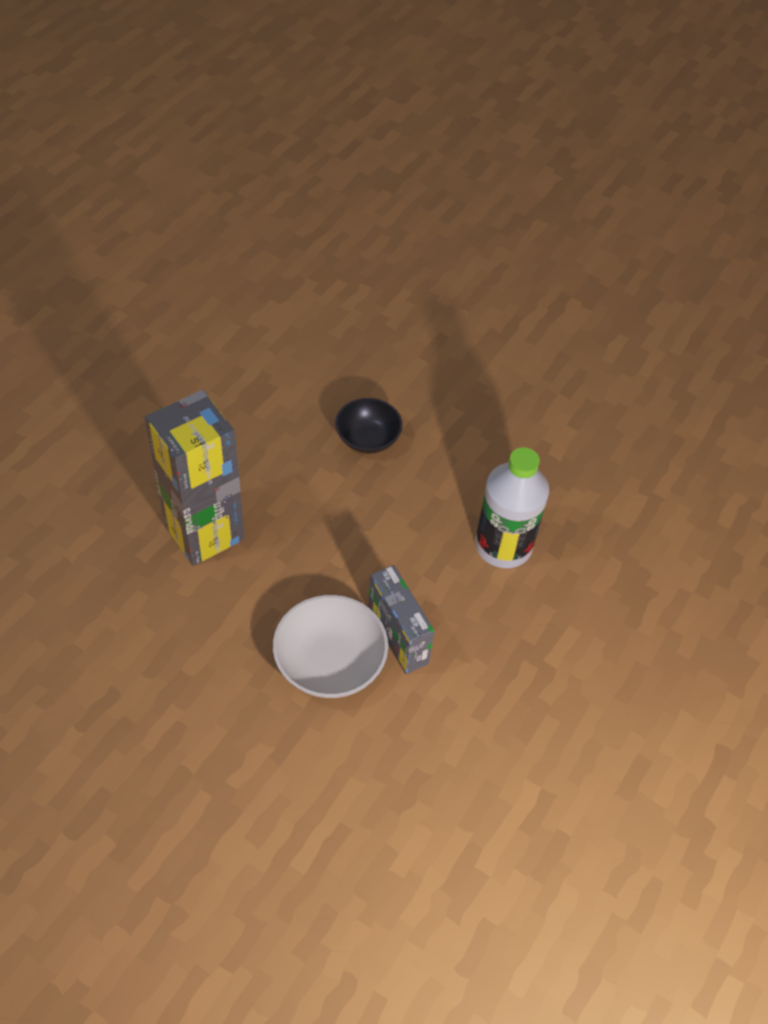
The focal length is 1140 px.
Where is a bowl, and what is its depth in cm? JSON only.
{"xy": [368, 425], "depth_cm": 137.3}
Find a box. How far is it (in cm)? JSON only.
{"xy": [401, 619], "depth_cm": 114.2}
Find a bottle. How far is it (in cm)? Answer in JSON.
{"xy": [512, 510], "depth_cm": 118.2}
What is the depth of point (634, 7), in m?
1.93
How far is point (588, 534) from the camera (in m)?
1.30
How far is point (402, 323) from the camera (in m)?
1.48
